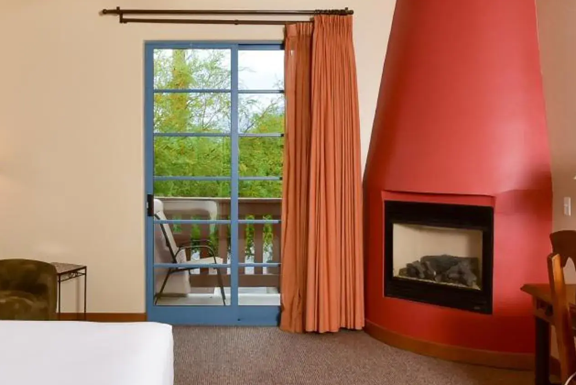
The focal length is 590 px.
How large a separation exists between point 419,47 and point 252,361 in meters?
2.39

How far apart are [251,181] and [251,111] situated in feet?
1.78

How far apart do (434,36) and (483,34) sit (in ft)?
1.05

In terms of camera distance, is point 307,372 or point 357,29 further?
point 357,29

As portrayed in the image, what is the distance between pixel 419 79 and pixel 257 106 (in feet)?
3.98

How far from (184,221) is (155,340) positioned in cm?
252

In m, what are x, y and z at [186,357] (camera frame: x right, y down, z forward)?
(-0.68, 1.07, 3.87)

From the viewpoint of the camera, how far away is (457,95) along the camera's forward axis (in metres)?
3.98

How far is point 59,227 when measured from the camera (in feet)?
14.5

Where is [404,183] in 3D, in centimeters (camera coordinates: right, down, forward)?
(77, -7, 419)

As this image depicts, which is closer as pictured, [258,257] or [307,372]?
[307,372]

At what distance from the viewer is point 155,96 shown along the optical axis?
447cm

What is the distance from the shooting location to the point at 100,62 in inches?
172

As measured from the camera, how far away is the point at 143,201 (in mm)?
4485

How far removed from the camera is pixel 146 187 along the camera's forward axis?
448 centimetres

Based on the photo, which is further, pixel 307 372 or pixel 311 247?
pixel 311 247

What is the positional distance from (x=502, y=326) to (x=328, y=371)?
1144mm

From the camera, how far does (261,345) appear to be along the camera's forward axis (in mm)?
4194

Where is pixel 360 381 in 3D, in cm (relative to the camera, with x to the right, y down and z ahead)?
(40, 110, 362)

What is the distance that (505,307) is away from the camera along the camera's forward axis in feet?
12.9

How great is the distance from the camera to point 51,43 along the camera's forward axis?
431 cm
